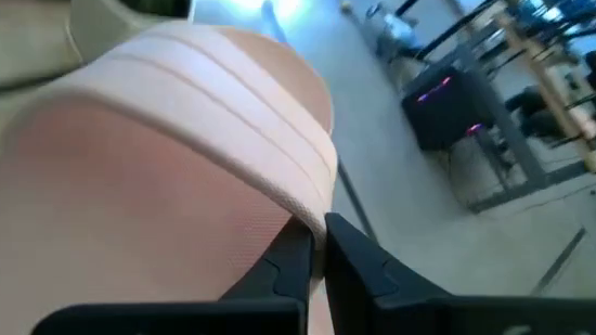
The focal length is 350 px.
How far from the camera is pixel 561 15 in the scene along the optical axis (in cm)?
255.3

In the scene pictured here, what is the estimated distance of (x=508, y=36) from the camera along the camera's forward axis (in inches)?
96.20

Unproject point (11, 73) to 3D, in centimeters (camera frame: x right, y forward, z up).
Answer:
(-33.2, 39.4, 10.9)

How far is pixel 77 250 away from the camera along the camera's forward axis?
0.481 feet

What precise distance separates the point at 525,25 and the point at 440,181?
4.050 feet

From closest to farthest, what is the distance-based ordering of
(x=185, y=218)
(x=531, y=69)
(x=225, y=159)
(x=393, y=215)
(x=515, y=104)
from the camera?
1. (x=225, y=159)
2. (x=185, y=218)
3. (x=393, y=215)
4. (x=531, y=69)
5. (x=515, y=104)

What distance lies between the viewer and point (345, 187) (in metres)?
1.922

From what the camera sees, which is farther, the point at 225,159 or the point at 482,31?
the point at 482,31

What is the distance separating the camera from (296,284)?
64mm

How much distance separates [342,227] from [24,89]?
0.457 m

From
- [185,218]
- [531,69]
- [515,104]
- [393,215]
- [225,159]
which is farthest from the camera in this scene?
[515,104]

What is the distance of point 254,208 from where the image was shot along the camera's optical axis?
15.0 cm

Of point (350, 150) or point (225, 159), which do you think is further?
point (350, 150)

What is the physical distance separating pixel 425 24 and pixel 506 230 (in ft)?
6.740

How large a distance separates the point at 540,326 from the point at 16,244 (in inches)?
6.85

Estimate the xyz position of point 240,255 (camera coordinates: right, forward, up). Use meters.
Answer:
(-0.025, 0.152, -0.038)

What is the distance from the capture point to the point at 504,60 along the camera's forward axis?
2705 millimetres

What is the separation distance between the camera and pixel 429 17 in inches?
138.83

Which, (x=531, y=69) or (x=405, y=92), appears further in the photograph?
(x=405, y=92)

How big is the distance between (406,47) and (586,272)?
276.9 cm

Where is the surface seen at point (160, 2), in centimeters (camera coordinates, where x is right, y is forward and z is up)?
(-16.2, 40.9, 19.4)

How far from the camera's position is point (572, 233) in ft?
12.033

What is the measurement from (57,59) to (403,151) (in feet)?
7.360
